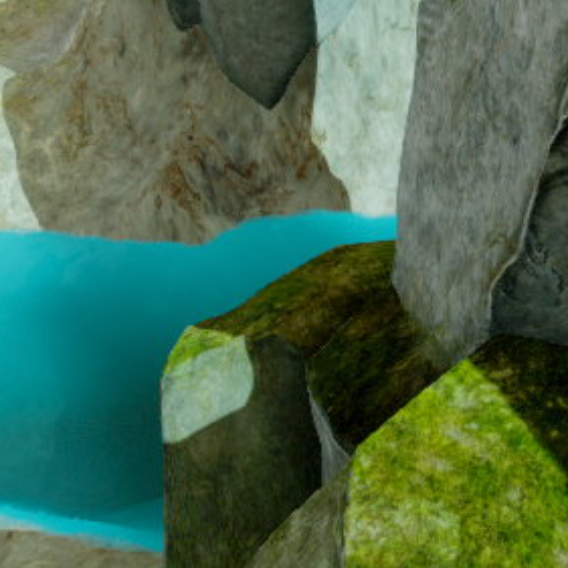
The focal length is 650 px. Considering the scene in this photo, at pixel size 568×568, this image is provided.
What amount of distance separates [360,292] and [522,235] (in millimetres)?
3935

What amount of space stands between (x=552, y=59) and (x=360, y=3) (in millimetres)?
20668

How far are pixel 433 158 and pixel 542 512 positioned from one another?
336 cm

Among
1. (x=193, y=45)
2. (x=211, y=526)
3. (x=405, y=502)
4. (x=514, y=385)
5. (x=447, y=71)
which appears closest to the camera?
(x=405, y=502)

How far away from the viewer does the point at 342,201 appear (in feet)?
75.1

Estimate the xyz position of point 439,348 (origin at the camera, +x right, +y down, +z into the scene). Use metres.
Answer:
(1.28, 0.54, 5.15)

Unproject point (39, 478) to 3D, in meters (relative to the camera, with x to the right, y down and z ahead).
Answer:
(-7.57, 6.18, 20.31)

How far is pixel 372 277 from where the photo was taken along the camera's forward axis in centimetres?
796

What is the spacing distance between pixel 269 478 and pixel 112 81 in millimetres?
20531

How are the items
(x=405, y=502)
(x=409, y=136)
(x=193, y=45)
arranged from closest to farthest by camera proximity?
(x=405, y=502)
(x=409, y=136)
(x=193, y=45)

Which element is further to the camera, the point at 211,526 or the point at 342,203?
the point at 342,203

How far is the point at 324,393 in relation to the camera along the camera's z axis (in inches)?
239

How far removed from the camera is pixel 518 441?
3.63 metres

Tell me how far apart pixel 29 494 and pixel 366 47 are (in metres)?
17.7

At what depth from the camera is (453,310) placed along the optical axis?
16.6ft

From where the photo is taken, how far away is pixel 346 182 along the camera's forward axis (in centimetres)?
2289

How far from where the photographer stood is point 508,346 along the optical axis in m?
4.19

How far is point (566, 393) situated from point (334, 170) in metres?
20.0

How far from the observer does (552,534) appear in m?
3.14

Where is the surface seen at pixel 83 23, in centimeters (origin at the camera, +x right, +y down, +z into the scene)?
(-692, -896, 2575)

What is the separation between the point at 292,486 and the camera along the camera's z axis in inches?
295

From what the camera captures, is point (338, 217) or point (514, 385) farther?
point (338, 217)

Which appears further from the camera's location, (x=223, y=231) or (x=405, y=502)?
(x=223, y=231)
